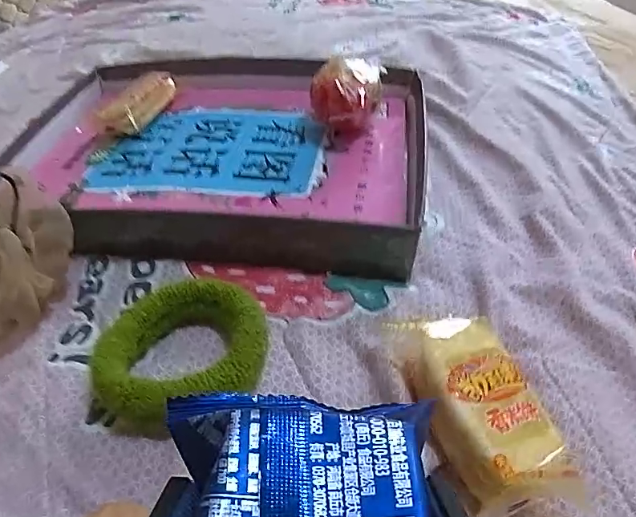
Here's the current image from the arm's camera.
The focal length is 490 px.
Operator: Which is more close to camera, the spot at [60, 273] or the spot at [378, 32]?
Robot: the spot at [60, 273]
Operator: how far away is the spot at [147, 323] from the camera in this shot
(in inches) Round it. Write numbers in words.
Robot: eight inches
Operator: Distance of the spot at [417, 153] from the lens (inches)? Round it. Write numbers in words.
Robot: thirteen inches
